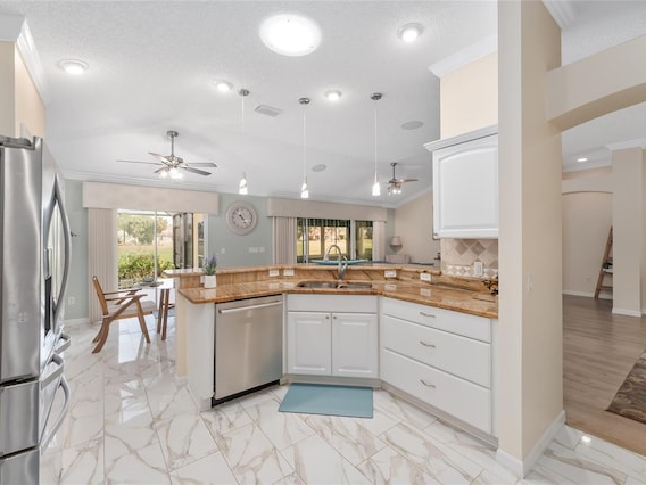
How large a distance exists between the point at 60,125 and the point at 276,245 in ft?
13.9

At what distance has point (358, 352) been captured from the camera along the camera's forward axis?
2669 mm

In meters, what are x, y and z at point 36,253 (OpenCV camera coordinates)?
(-1.13, 0.04, 1.24)

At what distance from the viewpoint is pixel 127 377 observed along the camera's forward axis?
309 centimetres

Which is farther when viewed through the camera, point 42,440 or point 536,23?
point 536,23

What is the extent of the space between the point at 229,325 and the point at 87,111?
298 cm

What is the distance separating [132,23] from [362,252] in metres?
7.51

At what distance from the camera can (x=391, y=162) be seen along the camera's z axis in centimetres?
593

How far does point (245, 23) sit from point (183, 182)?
427cm

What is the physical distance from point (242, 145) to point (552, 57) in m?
3.97

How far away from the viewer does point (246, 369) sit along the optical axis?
2.57 metres

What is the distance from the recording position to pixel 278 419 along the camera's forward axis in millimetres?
2280

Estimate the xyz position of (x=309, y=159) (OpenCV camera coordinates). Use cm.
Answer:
(-23, -150, 551)

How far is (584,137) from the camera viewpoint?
464cm

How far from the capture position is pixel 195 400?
2575 millimetres

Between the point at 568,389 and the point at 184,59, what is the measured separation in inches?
173

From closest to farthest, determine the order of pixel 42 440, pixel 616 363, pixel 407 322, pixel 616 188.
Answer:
pixel 42 440 → pixel 407 322 → pixel 616 363 → pixel 616 188

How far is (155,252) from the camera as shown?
233 inches

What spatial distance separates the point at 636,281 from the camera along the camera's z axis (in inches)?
192

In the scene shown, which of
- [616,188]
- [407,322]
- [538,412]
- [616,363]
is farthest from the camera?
[616,188]

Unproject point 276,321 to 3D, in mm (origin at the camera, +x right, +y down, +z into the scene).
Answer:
(-408, 711, 2731)

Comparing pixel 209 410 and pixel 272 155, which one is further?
pixel 272 155

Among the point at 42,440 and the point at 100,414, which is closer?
the point at 42,440
